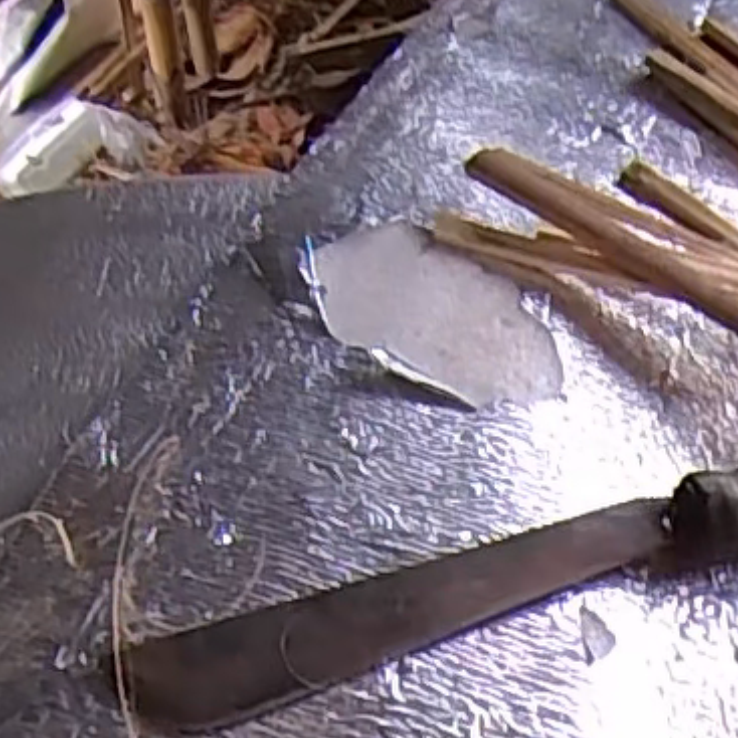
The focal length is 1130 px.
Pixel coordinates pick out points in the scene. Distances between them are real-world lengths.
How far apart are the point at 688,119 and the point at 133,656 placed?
1.834ft

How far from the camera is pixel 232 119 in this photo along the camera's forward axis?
66.39 inches

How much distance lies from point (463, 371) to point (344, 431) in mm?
76

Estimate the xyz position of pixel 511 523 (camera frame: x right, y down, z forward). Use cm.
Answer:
(6.8, 7.3, 52.8)

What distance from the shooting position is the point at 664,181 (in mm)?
747

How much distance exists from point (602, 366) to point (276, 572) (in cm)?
22.8

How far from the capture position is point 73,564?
50.3 centimetres

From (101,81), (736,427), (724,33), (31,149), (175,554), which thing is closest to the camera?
(175,554)

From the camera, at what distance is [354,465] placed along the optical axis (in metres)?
0.542

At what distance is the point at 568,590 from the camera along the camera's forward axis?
501 mm

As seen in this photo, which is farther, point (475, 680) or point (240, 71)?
point (240, 71)

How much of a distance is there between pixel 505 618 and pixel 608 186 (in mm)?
361

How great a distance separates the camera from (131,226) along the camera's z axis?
691 mm

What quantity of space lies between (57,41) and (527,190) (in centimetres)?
137.8

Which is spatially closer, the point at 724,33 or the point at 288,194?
the point at 288,194

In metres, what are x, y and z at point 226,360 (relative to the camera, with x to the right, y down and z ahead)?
(-0.074, -0.004, 0.589)

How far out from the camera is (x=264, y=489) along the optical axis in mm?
531

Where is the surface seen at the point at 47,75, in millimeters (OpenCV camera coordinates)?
(-528, -482, 1894)

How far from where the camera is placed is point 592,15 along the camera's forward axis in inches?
35.50

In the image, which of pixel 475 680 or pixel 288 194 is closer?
pixel 475 680

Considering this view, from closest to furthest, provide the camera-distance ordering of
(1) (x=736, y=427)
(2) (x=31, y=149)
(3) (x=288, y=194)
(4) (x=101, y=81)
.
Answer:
1. (1) (x=736, y=427)
2. (3) (x=288, y=194)
3. (2) (x=31, y=149)
4. (4) (x=101, y=81)

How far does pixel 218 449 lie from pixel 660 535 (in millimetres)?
216

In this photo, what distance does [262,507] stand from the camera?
52.2cm
